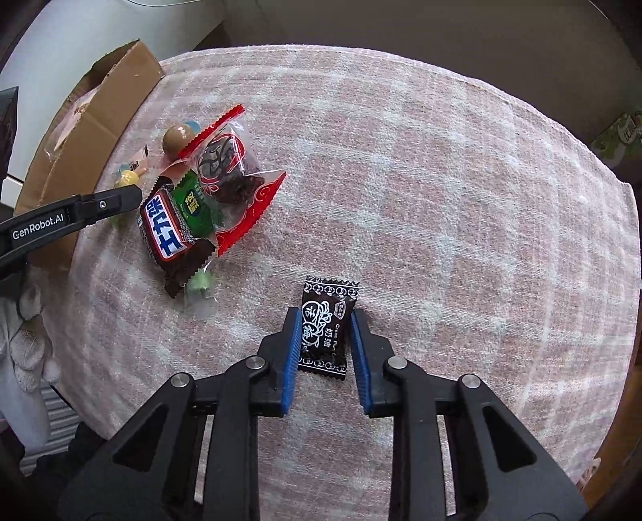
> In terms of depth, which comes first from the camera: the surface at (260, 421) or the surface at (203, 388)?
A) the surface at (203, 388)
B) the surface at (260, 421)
A
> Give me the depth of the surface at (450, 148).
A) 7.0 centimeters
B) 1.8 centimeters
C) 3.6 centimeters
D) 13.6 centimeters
D
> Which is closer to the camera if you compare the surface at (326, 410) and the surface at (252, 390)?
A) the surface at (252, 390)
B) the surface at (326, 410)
A
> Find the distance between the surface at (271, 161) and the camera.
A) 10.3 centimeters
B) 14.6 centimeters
B
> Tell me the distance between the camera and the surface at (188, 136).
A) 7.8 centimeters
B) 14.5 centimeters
B
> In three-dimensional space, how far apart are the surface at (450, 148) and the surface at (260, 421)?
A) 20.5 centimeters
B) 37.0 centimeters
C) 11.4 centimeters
A
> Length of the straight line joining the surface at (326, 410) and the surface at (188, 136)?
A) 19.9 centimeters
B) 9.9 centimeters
A
